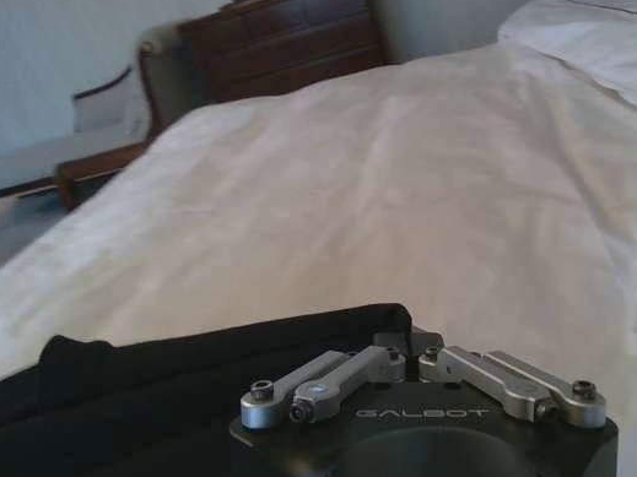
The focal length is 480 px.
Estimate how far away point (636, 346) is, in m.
0.336
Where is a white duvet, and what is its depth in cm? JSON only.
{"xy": [561, 189], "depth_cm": 52.6}
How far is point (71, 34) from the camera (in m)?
3.246
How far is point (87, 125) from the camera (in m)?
3.435
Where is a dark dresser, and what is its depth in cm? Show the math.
Location: (298, 36)
Endpoints: (199, 63), (374, 13)
Size in the image = √((374 − 199)² + (63 − 13)²) = 182 px
Physical size ≈ 108.1 cm
Depth = focal length × physical size / size in the image = 480 × 108.1 / 182 = 285.1 cm
